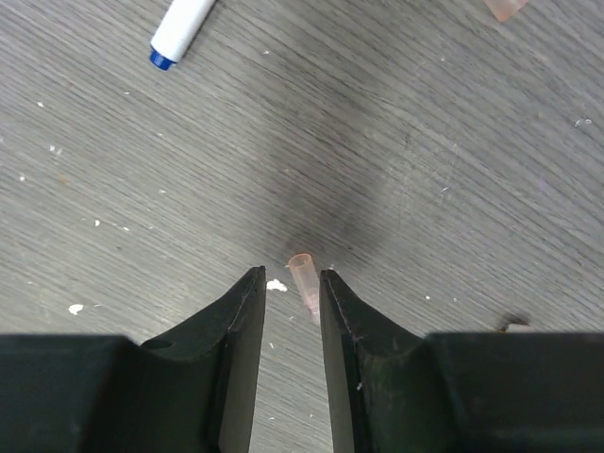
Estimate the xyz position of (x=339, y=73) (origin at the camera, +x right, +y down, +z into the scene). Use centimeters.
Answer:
(1.4, -5.3, 12.3)

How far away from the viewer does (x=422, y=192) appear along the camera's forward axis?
0.141 metres

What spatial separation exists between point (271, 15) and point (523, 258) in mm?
132

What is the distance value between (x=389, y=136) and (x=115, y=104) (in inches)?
3.96

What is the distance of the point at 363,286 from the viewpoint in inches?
6.47

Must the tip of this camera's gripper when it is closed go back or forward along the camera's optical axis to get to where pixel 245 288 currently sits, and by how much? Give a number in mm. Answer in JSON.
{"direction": "back", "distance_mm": 33}

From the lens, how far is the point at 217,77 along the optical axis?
128 millimetres

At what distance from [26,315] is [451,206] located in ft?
0.713

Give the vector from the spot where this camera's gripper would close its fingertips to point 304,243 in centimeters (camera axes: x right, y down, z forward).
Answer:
(0.5, -1.3, 0.7)

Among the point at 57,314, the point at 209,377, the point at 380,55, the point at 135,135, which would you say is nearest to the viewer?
the point at 209,377

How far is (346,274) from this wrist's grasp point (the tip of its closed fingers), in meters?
0.027

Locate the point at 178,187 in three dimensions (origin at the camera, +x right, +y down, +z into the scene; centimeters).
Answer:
(-4.8, -1.8, 15.0)

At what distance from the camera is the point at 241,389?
0.086 m

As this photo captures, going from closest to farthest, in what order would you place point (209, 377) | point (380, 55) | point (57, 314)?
point (209, 377) → point (380, 55) → point (57, 314)

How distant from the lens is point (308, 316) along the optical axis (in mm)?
176

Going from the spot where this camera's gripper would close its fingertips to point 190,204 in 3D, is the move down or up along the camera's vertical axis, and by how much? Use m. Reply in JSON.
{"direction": "up", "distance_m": 0.029}

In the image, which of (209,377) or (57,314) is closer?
(209,377)

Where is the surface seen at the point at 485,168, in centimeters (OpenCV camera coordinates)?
(6.8, -2.3, 13.4)

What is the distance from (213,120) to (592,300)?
17.2 centimetres

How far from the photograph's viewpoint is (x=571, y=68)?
0.380ft

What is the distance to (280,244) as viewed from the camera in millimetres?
158

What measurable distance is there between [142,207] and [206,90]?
0.058m

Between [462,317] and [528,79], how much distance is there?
3.96 inches

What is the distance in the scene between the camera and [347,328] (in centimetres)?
8.4

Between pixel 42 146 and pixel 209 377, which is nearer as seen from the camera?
pixel 209 377

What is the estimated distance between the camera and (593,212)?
13.8 centimetres

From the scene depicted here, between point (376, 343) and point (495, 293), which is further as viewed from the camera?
point (495, 293)
